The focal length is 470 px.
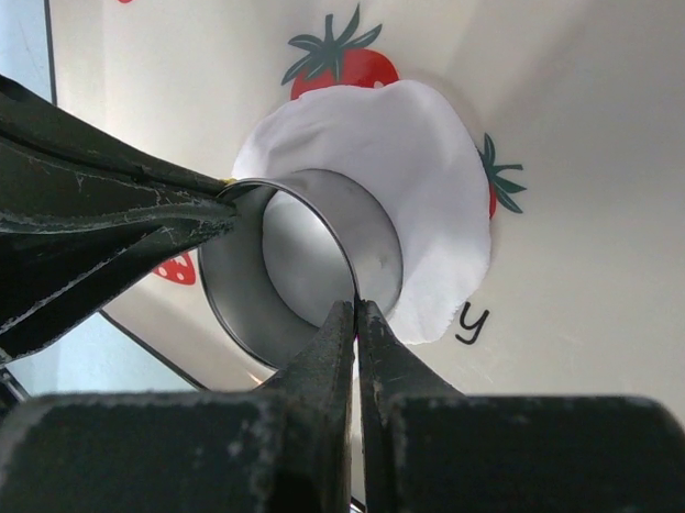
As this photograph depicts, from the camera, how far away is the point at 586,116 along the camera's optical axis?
12.1 centimetres

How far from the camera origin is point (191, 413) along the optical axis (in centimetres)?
3.7

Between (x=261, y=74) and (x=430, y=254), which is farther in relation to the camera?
(x=261, y=74)

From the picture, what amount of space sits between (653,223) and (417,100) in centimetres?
7.4

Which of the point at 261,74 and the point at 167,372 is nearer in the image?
the point at 261,74

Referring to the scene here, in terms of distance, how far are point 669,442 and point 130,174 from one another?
12.9 cm

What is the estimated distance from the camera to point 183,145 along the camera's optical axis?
21.4cm

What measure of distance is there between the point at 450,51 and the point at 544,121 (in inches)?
1.34

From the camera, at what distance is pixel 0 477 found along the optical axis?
0.113 feet

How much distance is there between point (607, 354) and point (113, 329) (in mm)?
281

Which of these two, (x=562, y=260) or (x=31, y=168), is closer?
(x=31, y=168)

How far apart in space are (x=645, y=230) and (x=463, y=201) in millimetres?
50

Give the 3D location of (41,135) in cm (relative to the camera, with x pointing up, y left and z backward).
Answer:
(2.6, 6.5, -10.4)

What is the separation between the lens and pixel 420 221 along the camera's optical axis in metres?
0.16

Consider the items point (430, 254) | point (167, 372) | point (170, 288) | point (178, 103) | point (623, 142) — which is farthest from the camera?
point (167, 372)

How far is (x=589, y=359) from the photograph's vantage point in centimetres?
13.9

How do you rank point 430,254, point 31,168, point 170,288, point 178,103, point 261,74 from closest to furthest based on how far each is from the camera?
point 31,168 < point 430,254 < point 261,74 < point 178,103 < point 170,288

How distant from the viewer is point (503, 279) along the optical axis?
0.481ft

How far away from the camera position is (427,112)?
0.14 metres

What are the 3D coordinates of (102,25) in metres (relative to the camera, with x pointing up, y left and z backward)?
(0.108, 0.111, -0.222)

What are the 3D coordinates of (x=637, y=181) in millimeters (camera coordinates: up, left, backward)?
(19, -76, -119)

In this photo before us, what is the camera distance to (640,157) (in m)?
0.12

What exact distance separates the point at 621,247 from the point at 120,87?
0.731 feet
